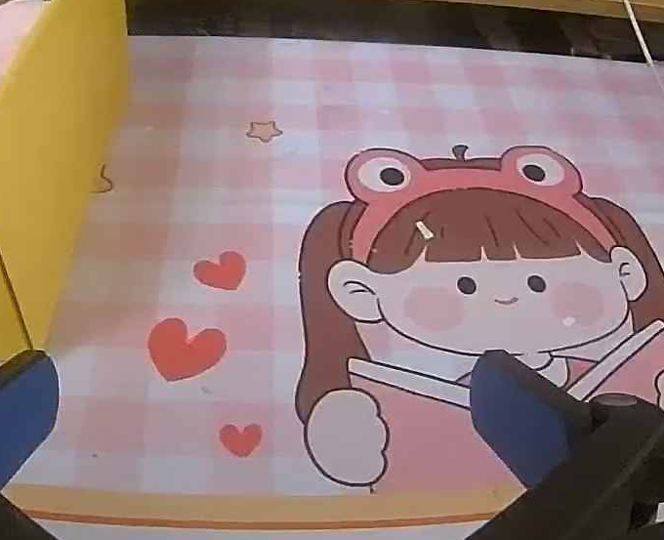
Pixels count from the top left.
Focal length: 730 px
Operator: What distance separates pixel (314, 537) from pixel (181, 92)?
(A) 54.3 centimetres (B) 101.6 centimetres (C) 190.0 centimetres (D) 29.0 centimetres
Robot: D
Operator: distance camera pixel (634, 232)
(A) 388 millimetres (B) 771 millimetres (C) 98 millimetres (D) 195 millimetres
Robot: A
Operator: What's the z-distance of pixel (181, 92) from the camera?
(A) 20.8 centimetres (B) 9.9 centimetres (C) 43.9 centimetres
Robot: C
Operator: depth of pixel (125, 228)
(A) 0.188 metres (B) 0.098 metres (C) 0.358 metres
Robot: C
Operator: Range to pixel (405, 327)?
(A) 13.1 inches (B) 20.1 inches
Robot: A
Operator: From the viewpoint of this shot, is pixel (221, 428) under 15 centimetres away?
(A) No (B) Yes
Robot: A
